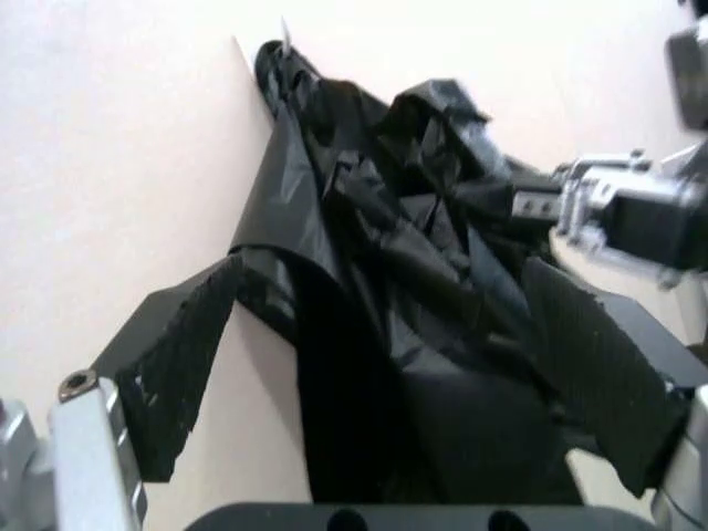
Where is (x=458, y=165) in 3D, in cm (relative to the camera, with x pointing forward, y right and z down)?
(25.9, 7.6, -5.5)

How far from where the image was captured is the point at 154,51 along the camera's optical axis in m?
0.276

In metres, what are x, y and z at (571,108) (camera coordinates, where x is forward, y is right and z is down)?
(0.679, 0.415, -0.227)

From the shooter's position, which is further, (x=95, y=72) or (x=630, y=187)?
(x=95, y=72)

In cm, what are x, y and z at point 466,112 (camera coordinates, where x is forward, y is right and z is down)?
(26.2, 8.3, -8.5)

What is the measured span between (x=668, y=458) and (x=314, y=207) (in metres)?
0.224

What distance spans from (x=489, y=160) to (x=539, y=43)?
1.785ft

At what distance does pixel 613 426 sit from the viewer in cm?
8.4

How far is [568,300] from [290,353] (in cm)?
23.6

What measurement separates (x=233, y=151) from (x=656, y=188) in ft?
0.927

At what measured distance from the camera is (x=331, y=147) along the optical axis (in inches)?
12.19

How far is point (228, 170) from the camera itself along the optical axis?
295 mm

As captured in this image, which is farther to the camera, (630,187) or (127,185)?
(127,185)

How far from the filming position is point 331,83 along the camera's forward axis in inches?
12.71

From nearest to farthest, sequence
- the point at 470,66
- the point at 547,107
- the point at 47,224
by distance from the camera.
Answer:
the point at 47,224 < the point at 470,66 < the point at 547,107

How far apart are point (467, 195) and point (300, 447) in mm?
196

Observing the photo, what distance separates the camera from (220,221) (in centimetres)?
28.5

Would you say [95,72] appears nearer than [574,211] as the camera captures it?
No

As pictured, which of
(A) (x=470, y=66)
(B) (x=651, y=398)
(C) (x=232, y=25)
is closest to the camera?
(B) (x=651, y=398)

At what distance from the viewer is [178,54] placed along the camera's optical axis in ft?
0.940

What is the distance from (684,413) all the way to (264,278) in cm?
21.5

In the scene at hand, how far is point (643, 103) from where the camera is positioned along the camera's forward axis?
2.876ft

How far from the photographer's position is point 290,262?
9.69 inches
